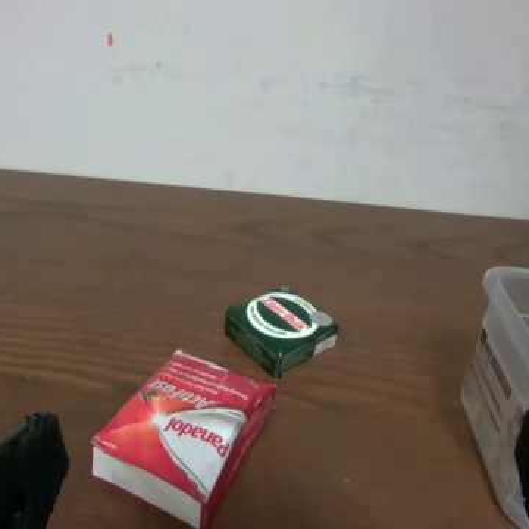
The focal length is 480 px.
Q1. does the gripper need to shift left to line up with the red box at (174, 443)
Answer yes or no.
A1. Yes.

Q2. Is the dark green Zam-Buk ointment box at (281, 329) within a radius of 100 millimeters around the gripper fingertips? Answer yes or no.
A2. No.

Q3. What's the approach distance from the fingertips to the red box at (174, 443)?
A3. About 110 millimeters.

Q4. up or down, end-effector frame, gripper line to the red box at (174, 443), how far
A4. Down: 118 millimeters.

